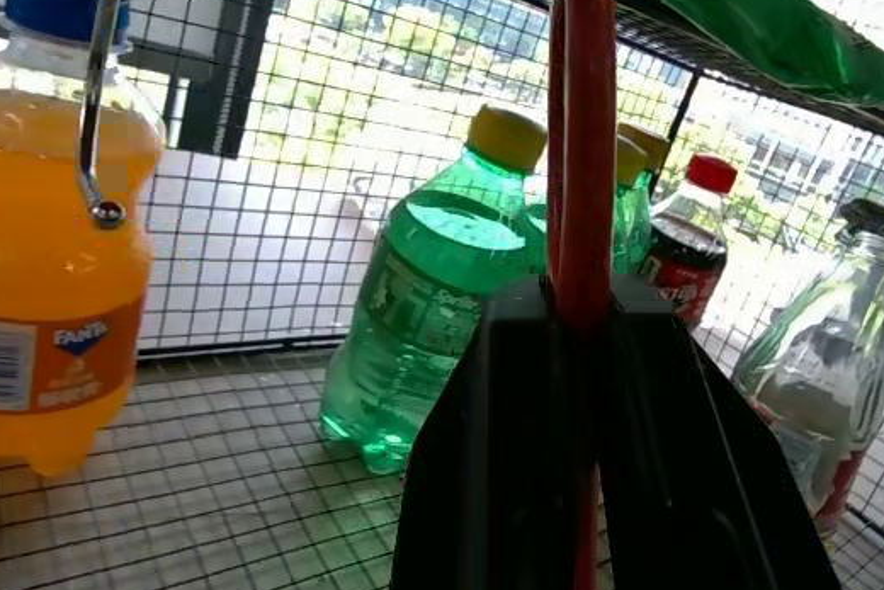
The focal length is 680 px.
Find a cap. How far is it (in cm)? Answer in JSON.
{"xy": [505, 136], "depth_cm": 24.7}
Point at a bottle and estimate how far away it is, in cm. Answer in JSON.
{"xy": [56, 281], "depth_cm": 20.8}
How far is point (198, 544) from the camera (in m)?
0.228
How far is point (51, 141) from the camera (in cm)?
20.1
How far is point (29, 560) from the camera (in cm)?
20.3
